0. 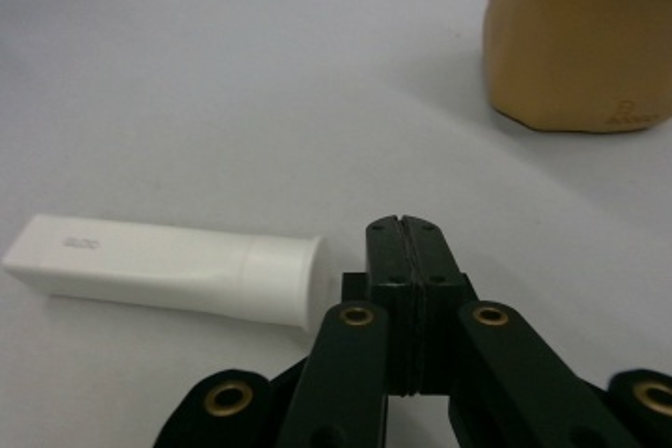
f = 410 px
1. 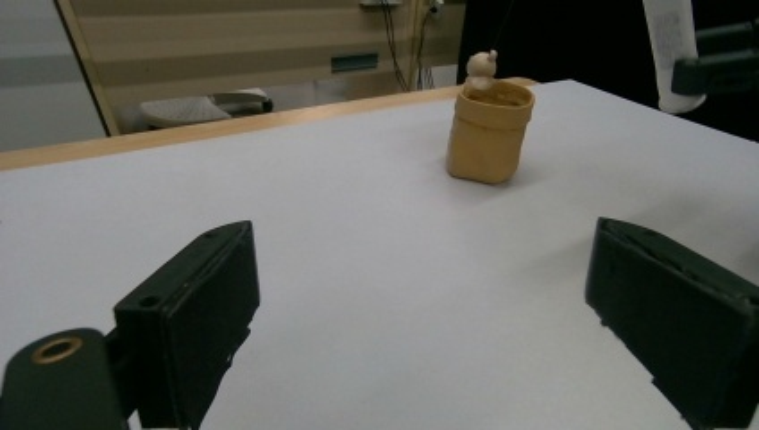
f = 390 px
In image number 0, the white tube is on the left.
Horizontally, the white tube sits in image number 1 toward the right.
